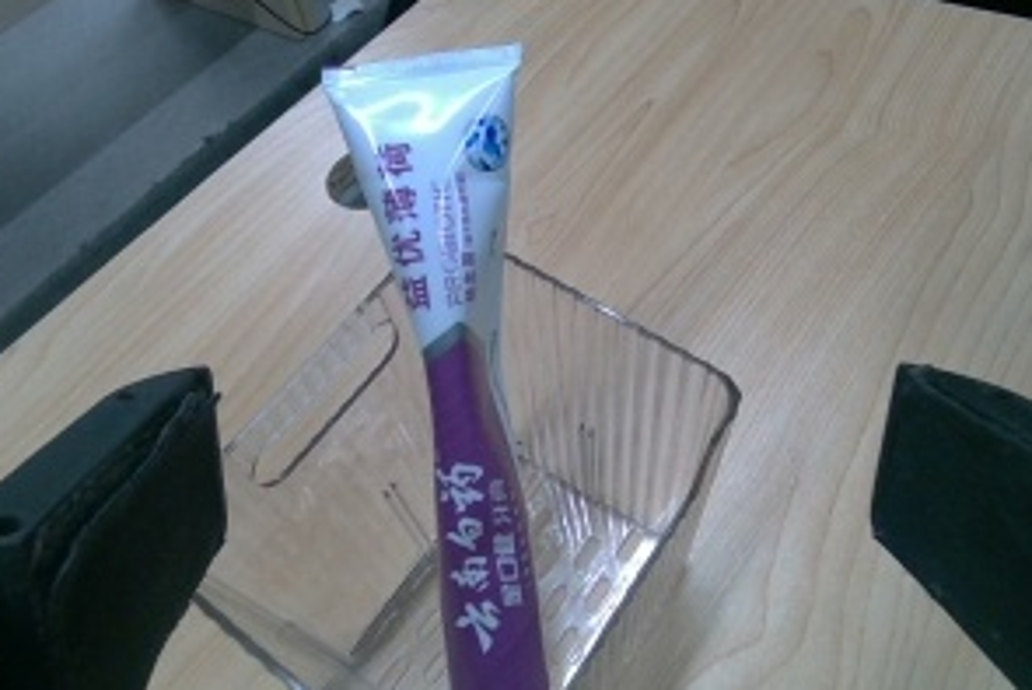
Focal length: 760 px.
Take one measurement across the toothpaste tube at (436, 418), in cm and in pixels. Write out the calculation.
True size ≈ 15.8 cm
Opposite edges: (421, 57), (448, 677)
Apparent size = sqrt((448 - 421)^2 + (677 - 57)^2) = 621 px
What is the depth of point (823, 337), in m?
0.294
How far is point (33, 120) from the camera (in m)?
1.581
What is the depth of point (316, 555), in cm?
22.1
